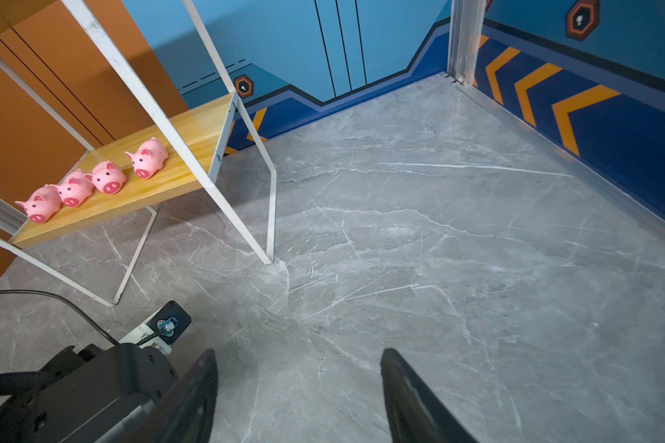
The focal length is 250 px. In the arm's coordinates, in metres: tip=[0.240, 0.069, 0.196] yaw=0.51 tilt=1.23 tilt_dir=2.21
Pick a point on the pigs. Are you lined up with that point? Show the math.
Pigs: pixel (107, 179)
Where the gripper would land, going straight down: (367, 418)
Error right in the picture ≈ -0.229 m
Error up in the picture ≈ 0.200 m
Picture right, in the arm's axes = (cos(yaw), sin(yaw)) = (cos(0.51), sin(0.51)) = (0.873, 0.488)
Picture up, in the arm's axes = (-sin(yaw), cos(yaw)) = (-0.488, 0.873)
Move = error right * picture right + error up * picture up = -0.229 * (0.873, 0.488) + 0.200 * (-0.488, 0.873) = (-0.298, 0.063) m
New position = tip + move = (0.240, 0.069) + (-0.298, 0.063) = (-0.058, 0.132) m
Length of the move = sqrt((-0.298)^2 + 0.063^2) = 0.305 m
Lined up (within 0.02 m)? 0.305 >= 0.02, so no
